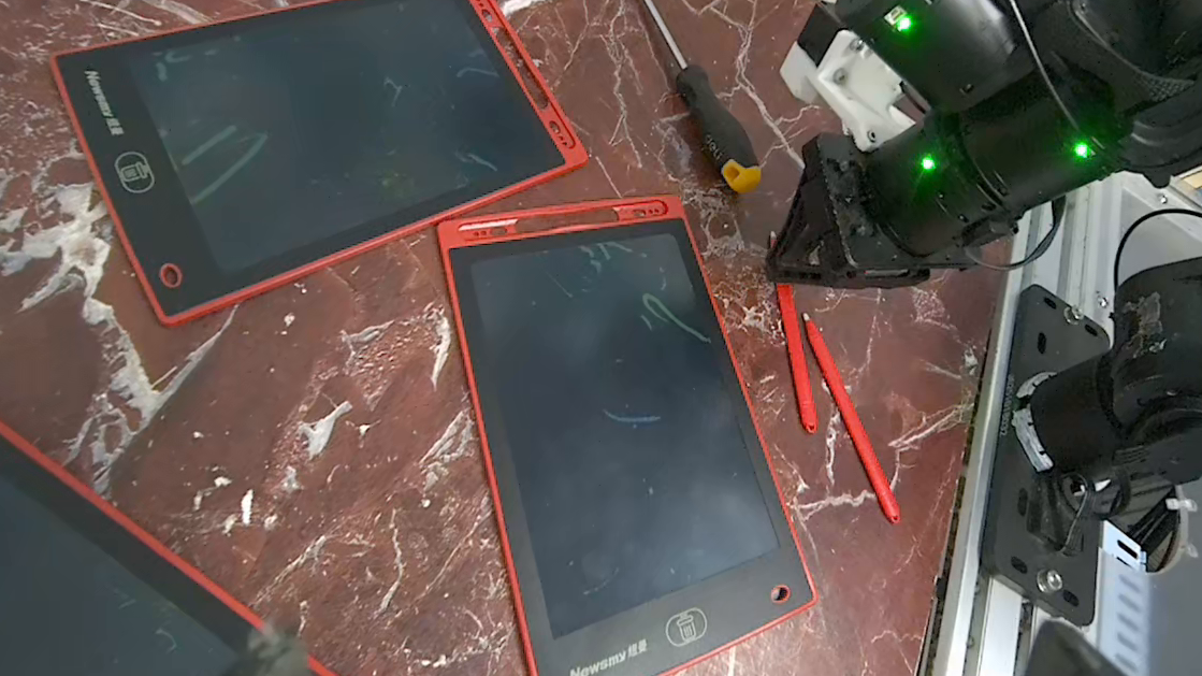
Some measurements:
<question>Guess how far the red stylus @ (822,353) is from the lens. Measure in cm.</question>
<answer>About 42.9 cm from the camera.</answer>
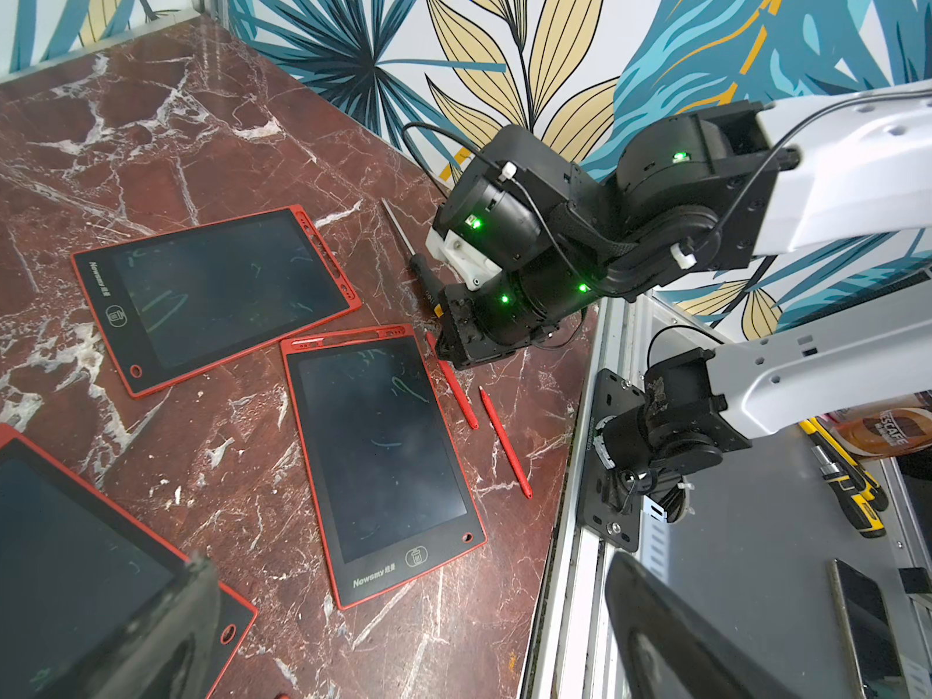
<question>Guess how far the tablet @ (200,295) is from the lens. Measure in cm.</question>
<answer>About 37.2 cm from the camera.</answer>
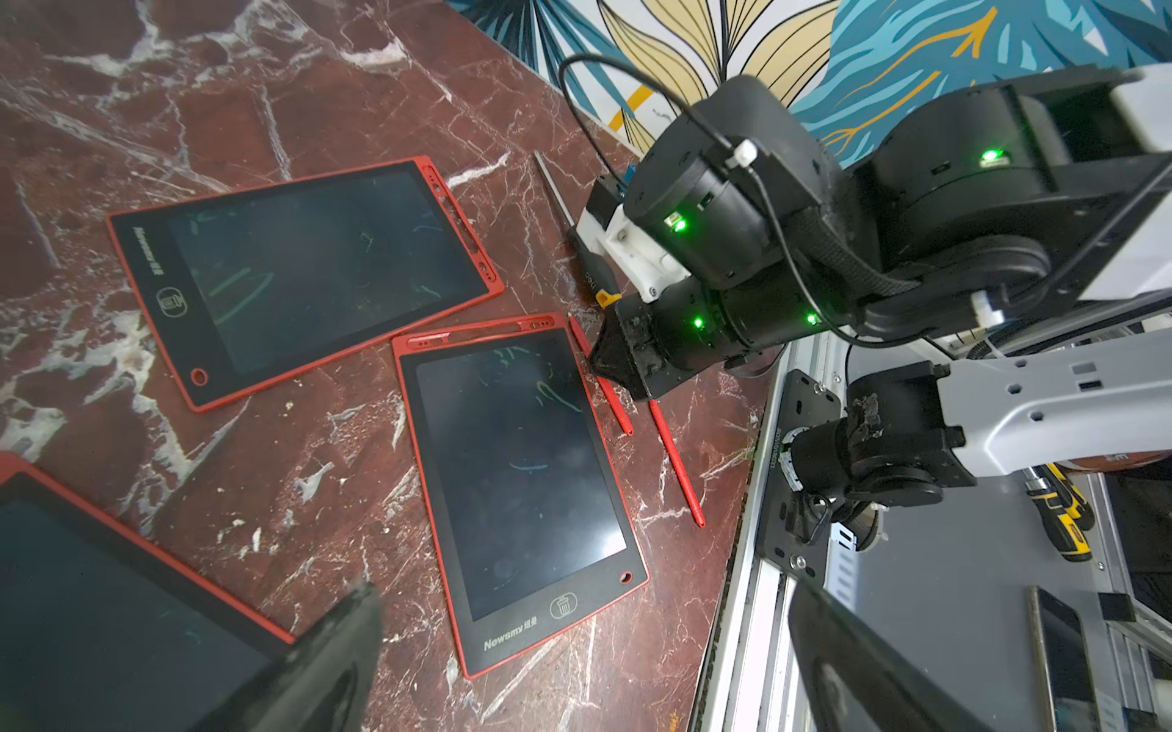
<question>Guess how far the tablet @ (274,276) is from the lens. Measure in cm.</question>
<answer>About 29.6 cm from the camera.</answer>
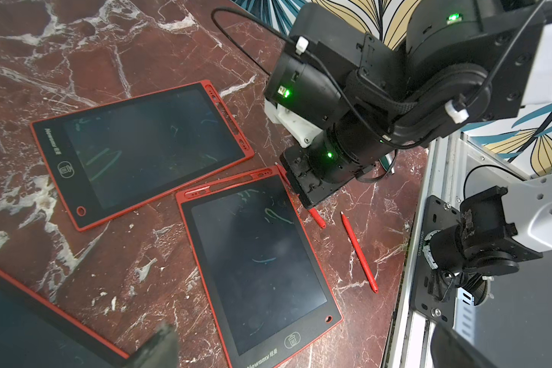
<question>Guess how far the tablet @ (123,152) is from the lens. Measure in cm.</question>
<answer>About 32.3 cm from the camera.</answer>
